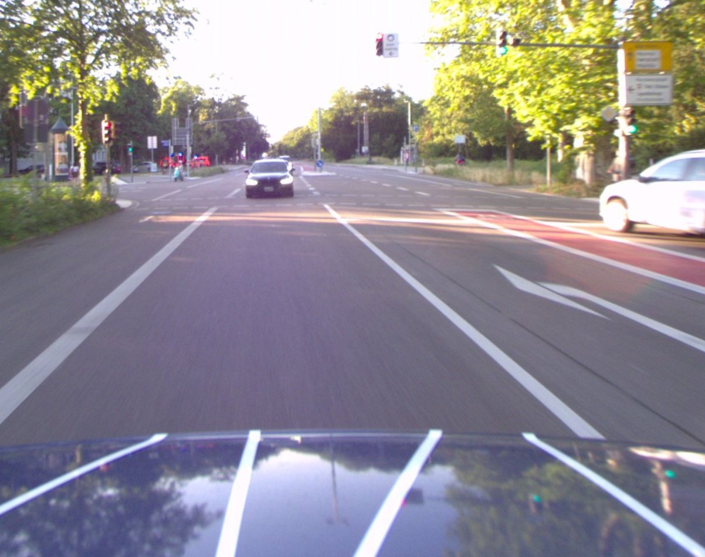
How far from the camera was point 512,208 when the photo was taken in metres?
17.9

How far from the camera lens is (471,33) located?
97.2ft

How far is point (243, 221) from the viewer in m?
13.7

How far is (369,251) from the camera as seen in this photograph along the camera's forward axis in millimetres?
9438

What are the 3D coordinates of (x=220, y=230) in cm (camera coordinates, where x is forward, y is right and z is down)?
(1222, -315, -110)

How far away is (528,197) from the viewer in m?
22.2

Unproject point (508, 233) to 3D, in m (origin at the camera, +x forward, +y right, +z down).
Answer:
(12.16, 3.15, -1.04)

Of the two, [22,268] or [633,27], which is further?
[633,27]

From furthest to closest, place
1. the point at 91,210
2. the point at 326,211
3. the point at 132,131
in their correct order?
the point at 132,131, the point at 326,211, the point at 91,210

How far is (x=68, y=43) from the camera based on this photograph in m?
12.2

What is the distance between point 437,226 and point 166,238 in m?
6.24

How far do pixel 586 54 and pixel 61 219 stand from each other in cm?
1882

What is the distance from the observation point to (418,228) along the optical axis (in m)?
12.3

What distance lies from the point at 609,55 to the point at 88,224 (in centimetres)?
2099

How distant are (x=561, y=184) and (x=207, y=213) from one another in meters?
15.5

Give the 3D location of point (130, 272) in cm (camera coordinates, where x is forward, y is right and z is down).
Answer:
(781, -340, -5)

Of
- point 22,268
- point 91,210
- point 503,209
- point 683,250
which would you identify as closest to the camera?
point 22,268

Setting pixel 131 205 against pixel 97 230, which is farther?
pixel 131 205

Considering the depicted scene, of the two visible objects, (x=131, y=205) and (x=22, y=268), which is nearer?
(x=22, y=268)

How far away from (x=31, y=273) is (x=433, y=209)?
12097 millimetres

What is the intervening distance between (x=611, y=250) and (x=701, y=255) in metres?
1.31

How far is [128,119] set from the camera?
2198 inches

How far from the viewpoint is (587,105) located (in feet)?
75.2
